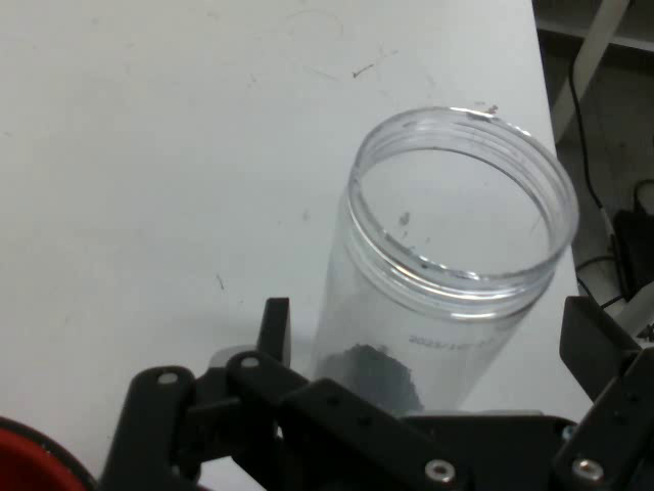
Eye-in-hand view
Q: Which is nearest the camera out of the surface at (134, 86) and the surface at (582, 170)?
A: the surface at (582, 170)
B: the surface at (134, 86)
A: B
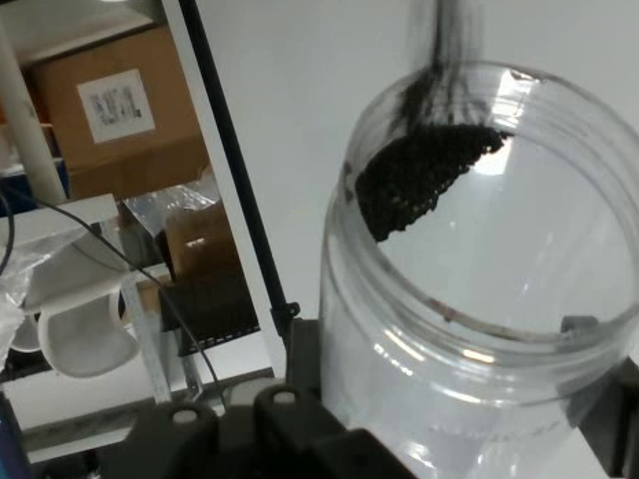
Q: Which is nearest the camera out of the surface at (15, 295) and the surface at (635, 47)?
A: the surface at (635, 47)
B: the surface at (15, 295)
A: A
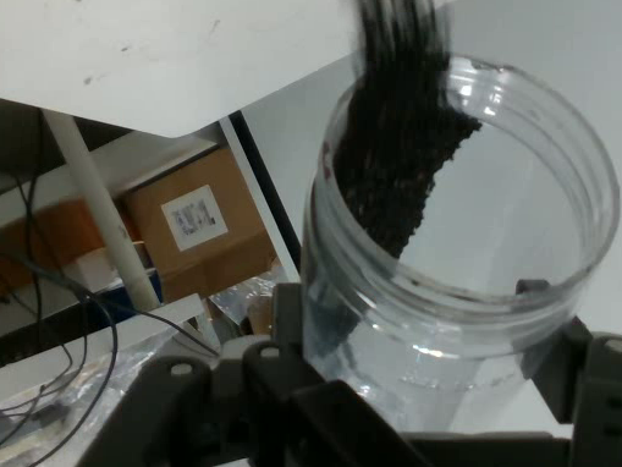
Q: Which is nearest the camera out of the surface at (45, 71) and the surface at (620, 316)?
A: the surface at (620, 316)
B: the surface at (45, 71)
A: B
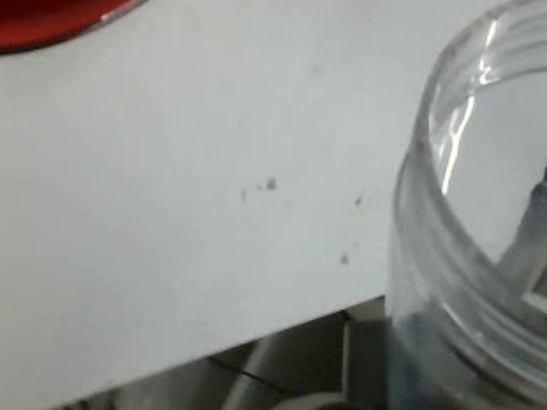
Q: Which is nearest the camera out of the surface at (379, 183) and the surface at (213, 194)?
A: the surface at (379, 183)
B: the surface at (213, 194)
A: B
